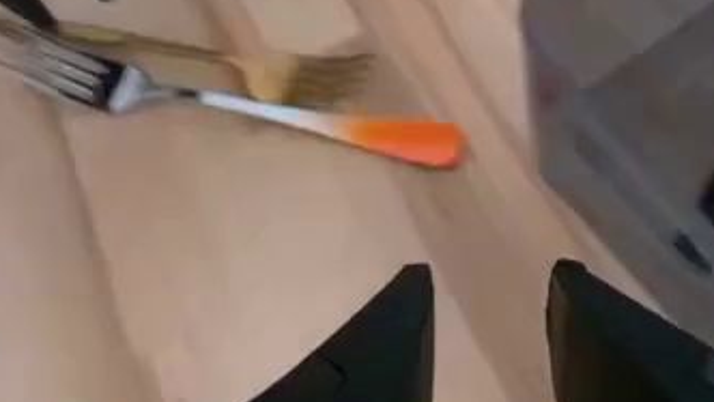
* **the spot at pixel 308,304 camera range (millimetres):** 260
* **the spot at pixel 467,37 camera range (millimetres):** 298
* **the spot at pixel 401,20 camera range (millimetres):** 308
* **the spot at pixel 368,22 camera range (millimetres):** 310
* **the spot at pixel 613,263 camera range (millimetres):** 246
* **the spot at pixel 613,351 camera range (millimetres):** 76
